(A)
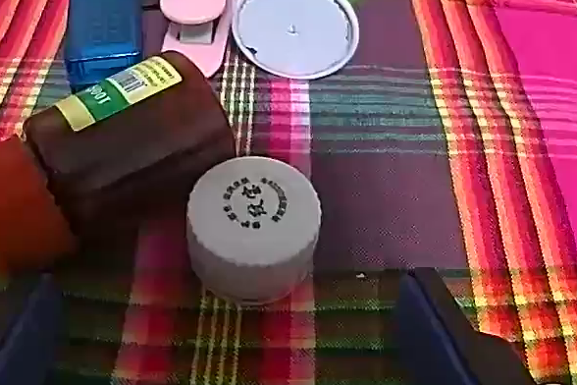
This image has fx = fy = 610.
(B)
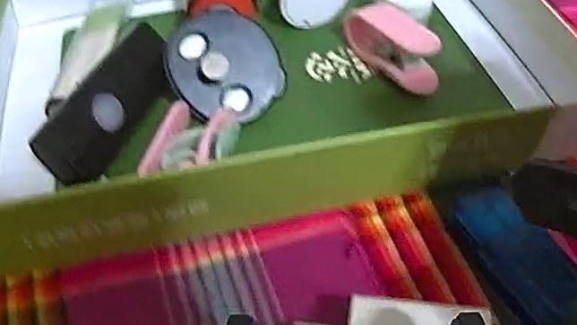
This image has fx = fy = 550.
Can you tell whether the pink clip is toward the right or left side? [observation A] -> Left
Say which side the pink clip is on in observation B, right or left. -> Right
